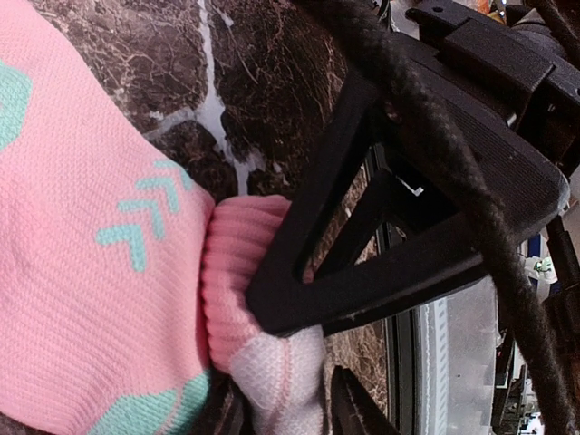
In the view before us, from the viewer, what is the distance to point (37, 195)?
5.3 centimetres

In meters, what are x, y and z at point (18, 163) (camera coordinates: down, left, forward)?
(-0.012, 0.058, 0.051)

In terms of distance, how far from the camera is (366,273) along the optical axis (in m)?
0.07

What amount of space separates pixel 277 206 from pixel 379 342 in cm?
13.0

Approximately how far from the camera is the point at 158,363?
2.51 inches

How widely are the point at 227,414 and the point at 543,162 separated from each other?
93mm

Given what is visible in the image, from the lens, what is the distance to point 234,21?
0.13 metres

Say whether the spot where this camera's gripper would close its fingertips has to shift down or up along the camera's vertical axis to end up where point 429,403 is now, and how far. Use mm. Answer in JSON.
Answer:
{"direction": "down", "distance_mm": 104}

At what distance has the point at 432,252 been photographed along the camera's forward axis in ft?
0.20

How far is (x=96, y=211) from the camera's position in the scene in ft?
0.20

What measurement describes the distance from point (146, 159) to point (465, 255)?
80mm

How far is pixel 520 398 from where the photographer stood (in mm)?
1935

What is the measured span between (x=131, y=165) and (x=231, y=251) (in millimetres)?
35

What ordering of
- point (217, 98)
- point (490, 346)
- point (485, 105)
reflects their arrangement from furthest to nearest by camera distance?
point (490, 346)
point (217, 98)
point (485, 105)

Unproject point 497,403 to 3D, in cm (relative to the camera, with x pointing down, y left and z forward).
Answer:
(43.7, -51.0, 52.3)

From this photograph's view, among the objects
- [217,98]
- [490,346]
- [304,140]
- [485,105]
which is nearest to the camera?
[485,105]

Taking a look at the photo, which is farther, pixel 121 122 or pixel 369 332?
pixel 369 332

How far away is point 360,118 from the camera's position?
0.07m

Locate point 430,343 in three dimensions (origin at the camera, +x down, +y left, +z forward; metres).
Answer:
(0.104, -0.123, 0.225)

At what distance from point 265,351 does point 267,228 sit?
0.111 feet

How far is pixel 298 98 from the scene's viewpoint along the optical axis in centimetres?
15.6

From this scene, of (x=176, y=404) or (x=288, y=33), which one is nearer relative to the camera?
(x=176, y=404)

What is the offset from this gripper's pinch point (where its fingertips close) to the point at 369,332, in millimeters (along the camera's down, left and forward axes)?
(12, -48, 76)

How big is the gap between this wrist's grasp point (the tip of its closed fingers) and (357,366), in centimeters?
8.0

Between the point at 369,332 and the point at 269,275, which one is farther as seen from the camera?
the point at 369,332

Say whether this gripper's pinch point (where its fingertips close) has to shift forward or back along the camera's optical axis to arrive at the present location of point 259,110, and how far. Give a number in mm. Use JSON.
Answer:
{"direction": "forward", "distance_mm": 42}

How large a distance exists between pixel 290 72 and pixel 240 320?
13.2 centimetres
